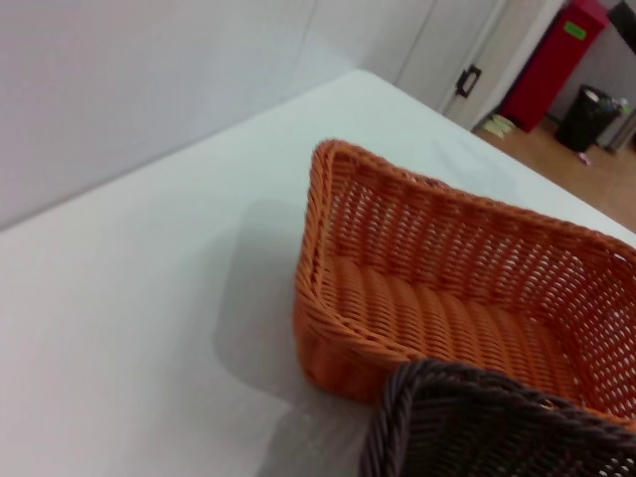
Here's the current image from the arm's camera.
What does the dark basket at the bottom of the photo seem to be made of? It seems to be made of wicker or wicker-like plastic strands.
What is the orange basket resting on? The orange basket is on a white surface.
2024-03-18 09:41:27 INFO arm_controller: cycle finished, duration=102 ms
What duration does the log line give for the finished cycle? 102 ms
camera to the spot at pixel (267, 123) distance pls 24.3 inches.
Where along the depth axis is the spot at pixel (23, 284), counting from the camera? Depth: 14.9 inches.
Estimate how far from the lens the orange basket located at (427, 289) is. It's roughly 19.5 inches from the lens.
How far away from the viewer does the red bin located at (552, 59) sit? Close to 88.4 inches.
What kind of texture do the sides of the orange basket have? A woven texture
